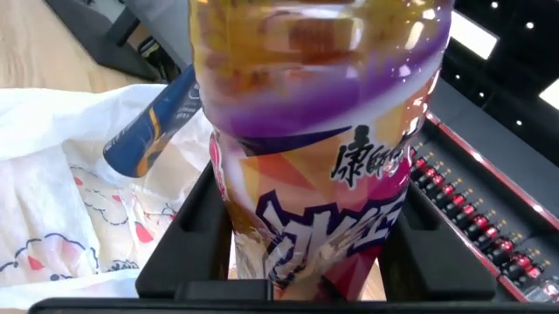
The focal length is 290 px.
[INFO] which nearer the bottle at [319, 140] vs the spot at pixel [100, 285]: the bottle at [319, 140]
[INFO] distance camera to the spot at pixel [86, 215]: 29.0 centimeters
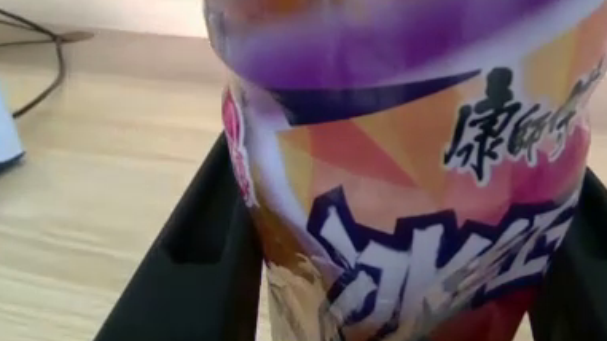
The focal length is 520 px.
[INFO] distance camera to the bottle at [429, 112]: 6.2 centimeters
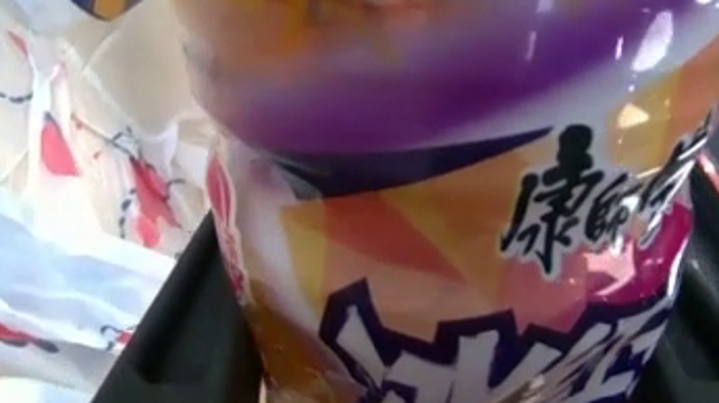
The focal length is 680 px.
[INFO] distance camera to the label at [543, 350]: 7.4 centimeters
